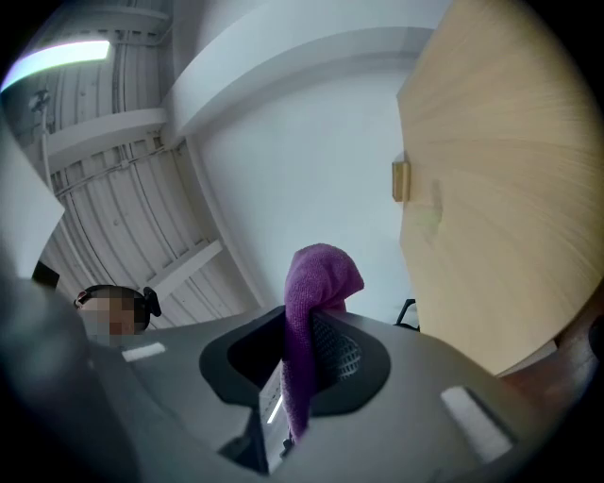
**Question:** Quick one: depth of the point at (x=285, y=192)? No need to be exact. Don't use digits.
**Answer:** One hundred seven centimetres.

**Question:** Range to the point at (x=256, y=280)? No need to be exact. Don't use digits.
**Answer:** One hundred ninety-one centimetres.

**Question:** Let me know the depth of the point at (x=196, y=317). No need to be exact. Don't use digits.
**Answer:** One hundred forty-four centimetres.

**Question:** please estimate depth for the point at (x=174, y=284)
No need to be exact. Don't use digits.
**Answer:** One hundred eight centimetres.

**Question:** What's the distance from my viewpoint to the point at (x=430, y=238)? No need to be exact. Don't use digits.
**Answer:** Forty-seven centimetres.

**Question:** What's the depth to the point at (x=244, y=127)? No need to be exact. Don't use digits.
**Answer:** Eighty-nine centimetres.

